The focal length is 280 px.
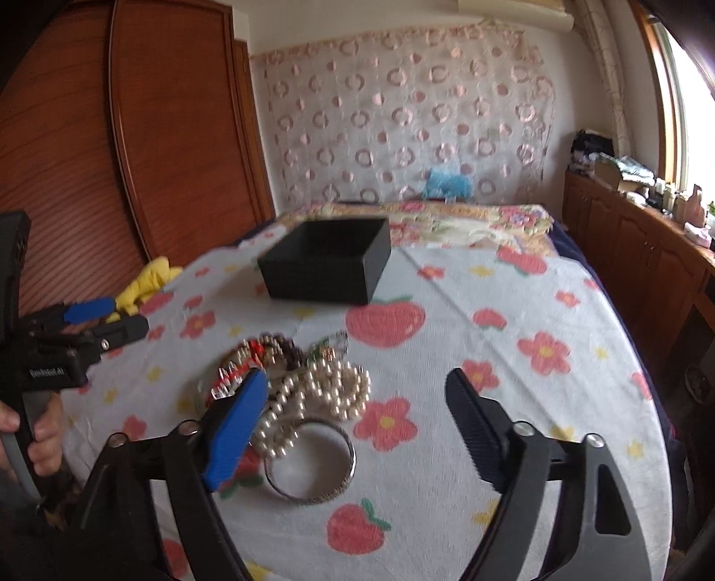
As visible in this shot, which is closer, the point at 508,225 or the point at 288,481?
the point at 288,481

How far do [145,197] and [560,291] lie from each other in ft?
3.76

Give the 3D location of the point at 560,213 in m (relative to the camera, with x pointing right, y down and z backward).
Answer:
(1.632, -0.699, -1.671)

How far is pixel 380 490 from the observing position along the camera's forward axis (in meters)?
0.14

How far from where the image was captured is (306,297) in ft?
1.01

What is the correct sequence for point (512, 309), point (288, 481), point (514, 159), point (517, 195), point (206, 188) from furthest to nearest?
point (517, 195)
point (514, 159)
point (206, 188)
point (512, 309)
point (288, 481)

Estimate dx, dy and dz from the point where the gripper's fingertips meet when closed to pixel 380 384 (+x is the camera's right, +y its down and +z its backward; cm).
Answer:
(1.8, 2.8, -7.7)

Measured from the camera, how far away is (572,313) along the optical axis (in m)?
0.23

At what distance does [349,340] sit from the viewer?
0.826 feet

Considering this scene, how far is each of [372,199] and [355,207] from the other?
2.373ft

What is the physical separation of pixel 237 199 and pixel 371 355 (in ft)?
4.20

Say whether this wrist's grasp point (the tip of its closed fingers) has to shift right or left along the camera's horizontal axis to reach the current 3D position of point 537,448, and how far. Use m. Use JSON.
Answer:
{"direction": "right", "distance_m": 0.049}

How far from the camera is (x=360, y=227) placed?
36.7cm

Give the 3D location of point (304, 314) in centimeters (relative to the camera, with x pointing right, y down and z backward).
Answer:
(-5.6, 1.5, -29.3)

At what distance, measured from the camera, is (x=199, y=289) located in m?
0.38

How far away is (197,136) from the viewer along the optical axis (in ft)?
2.89

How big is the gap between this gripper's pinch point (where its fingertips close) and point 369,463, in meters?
0.07

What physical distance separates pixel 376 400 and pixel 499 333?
0.426ft

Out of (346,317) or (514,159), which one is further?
(514,159)

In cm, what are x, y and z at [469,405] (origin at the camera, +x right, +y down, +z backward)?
(3.9, 3.6, -8.4)

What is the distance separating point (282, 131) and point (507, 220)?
6.161 ft

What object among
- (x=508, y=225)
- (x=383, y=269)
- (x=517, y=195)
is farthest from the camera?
(x=517, y=195)

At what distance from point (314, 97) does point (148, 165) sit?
1566mm

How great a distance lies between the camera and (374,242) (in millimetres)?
288

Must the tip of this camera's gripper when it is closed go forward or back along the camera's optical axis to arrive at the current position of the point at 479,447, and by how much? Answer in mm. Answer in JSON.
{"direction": "back", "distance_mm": 56}

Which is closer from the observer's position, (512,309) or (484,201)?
(512,309)

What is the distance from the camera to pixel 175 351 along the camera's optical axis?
26.6cm
